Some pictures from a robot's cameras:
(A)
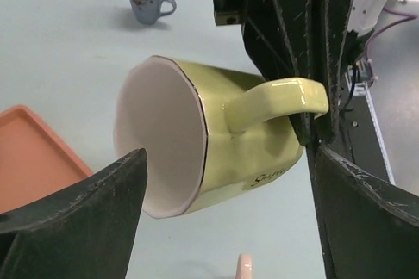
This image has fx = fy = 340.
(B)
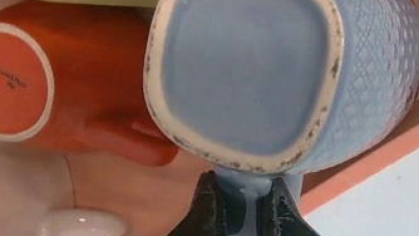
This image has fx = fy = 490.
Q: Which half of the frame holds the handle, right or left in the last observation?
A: left
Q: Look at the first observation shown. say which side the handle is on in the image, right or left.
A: right
